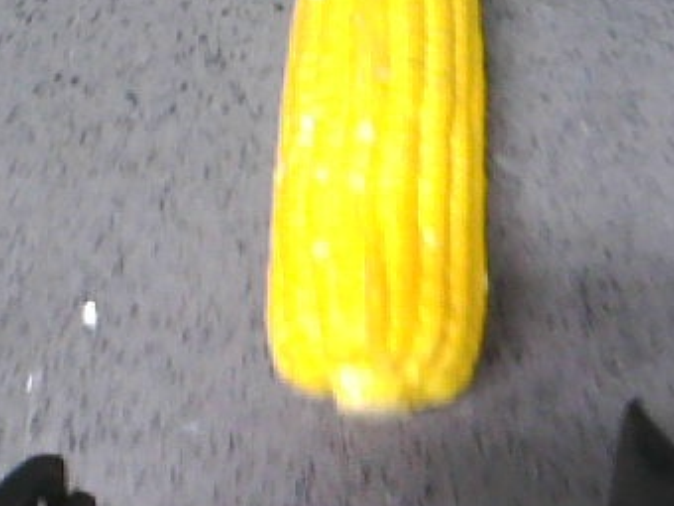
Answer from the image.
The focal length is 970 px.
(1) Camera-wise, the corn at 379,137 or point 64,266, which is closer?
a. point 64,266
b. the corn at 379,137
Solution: b
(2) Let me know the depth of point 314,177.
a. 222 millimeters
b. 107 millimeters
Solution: a
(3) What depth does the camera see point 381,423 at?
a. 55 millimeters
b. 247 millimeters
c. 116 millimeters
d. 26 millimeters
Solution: b
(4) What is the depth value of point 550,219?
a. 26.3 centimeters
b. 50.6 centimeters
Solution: a
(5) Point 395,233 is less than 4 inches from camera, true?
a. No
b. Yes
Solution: a
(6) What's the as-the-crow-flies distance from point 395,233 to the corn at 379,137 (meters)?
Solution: 0.023 meters
